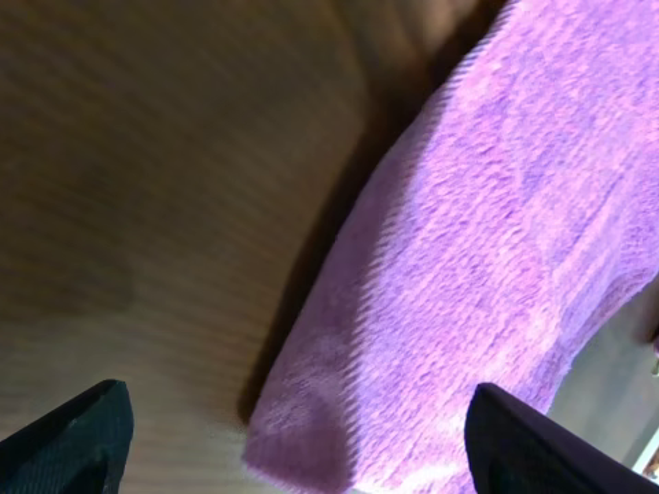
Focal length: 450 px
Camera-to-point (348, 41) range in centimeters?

About 11.8 cm.

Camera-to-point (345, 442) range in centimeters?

About 11.8 cm.

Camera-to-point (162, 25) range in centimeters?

About 8.8 cm.

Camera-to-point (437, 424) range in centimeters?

About 24.2 cm.

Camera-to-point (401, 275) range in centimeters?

About 17.1 cm.

